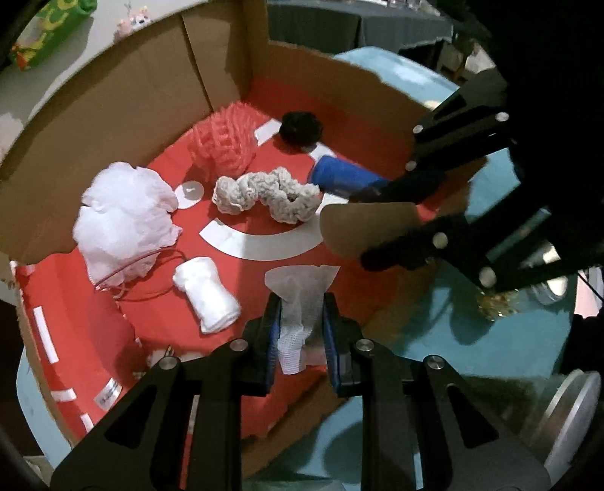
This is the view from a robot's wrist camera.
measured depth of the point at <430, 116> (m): 0.113
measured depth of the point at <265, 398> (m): 0.121
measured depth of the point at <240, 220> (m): 0.175
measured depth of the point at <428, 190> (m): 0.111
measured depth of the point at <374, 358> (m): 0.070
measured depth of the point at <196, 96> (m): 0.195
